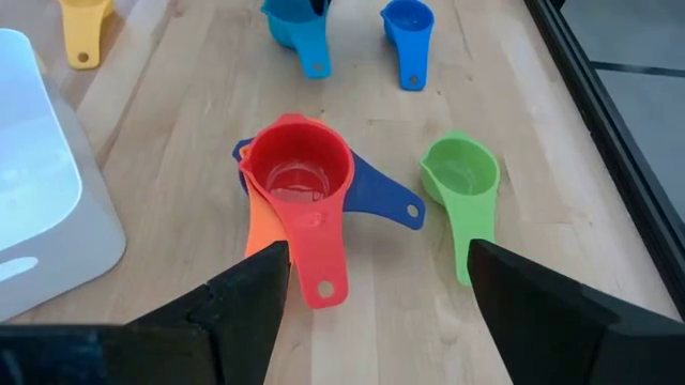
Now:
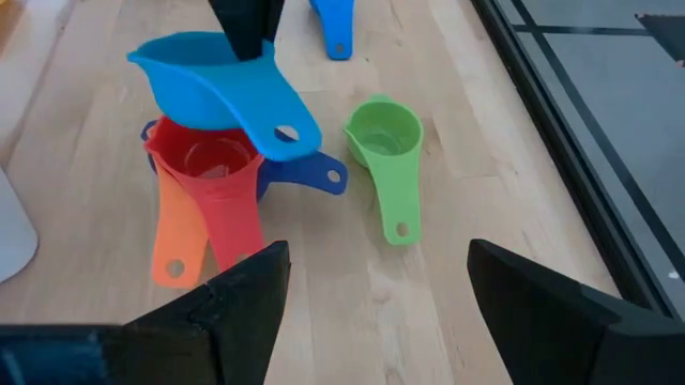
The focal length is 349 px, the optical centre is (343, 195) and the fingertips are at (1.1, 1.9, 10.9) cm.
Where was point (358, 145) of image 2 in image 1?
[435, 181]
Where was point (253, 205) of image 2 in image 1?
[340, 236]
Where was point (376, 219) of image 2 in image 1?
[448, 257]
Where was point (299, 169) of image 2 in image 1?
[380, 201]
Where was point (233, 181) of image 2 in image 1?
[323, 209]
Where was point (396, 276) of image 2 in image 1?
[464, 317]
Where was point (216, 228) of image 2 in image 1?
[303, 254]
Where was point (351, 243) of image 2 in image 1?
[421, 279]
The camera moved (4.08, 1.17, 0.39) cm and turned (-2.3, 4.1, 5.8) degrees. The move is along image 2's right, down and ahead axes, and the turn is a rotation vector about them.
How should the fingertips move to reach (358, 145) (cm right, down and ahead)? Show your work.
Same point in image 1: (435, 181)
Lens distortion: small
With the camera's turn undone = (435, 181) rotated by (2.3, -4.1, -5.8) degrees = (406, 159)
Shift in x = 406 - 358 = 48 px
Pixels from centre = 406 - 343 = 63 px
Depth = (focal length * move right - pixels from centre * move ahead) / shift = (349 * 4.08 - 63 * 0.39) / 48 = (1423.92 - 24.57) / 48 = 1399.35 / 48 = 29.2 cm
Right of the camera = (x - centre x) * depth / focal length = (358 - 343) * 29.2 / 349 = 1.3 cm
Down from the camera = (y - centre y) * depth / focal length = (145 - 195) * 29.2 / 349 = -4.2 cm
From the fingertips = (right, down, depth) - fingertips = (1.3, -4.2, 29.2) - (1.1, 1.9, 10.9) = (0.2, -6.1, 18.3) cm
Between the fingers? no
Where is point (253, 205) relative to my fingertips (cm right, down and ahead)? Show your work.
Same point in image 1: (340, 236)
Lens distortion: small
With the camera's turn undone = (340, 236) rotated by (2.3, -4.1, -5.8) degrees = (319, 223)
Shift in x = 319 - 253 = 66 px
Pixels from centre = 319 - 343 = -24 px
Depth = (focal length * move right - pixels from centre * move ahead) / shift = (349 * 4.08 - (-24) * 0.39) / 66 = (1423.92 - (-9.36)) / 66 = 1433.28 / 66 = 21.7 cm
Right of the camera = (x - centre x) * depth / focal length = (253 - 343) * 21.7 / 349 = -5.6 cm
Down from the camera = (y - centre y) * depth / focal length = (205 - 195) * 21.7 / 349 = 0.6 cm
From the fingertips = (right, down, depth) - fingertips = (-5.6, 0.6, 21.7) - (1.1, 1.9, 10.9) = (-6.7, -1.3, 10.8) cm
Between the fingers? no
